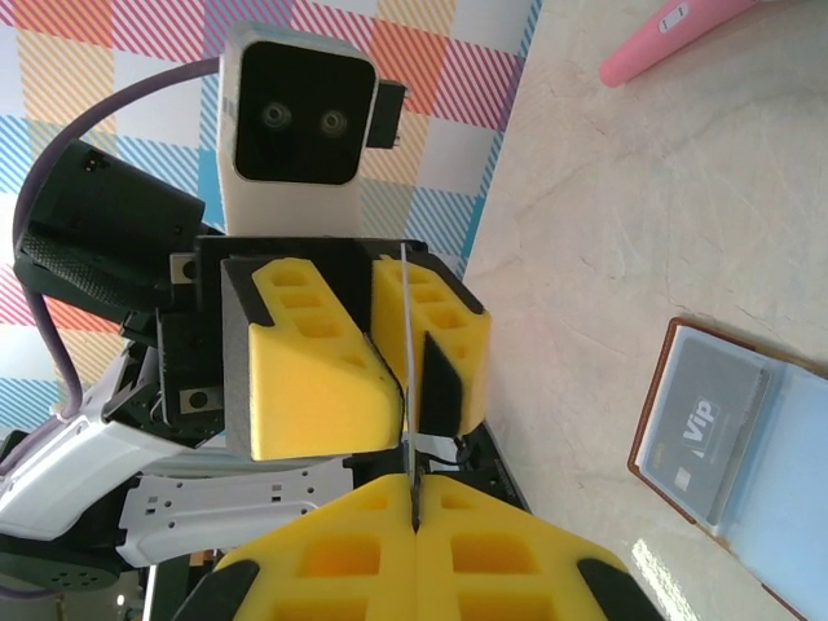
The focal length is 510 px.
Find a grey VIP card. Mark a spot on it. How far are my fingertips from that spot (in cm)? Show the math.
Where the fingertips would meet: at (416, 504), depth ≈ 9.3 cm
Grey VIP card: at (712, 404), depth ≈ 26.5 cm
Forward = object depth - fingertip depth = 26.5 - 9.3 = 17.2 cm
Right of the fingertips ≈ 15.9 cm
Down from the fingertips ≈ 1.3 cm
Straight-line distance = √(forward² + right² + down²) = √(17.2² + 15.9² + 1.3²) = 23.5 cm
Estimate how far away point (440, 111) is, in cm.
61.6
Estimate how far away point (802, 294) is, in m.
0.236
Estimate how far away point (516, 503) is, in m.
0.461
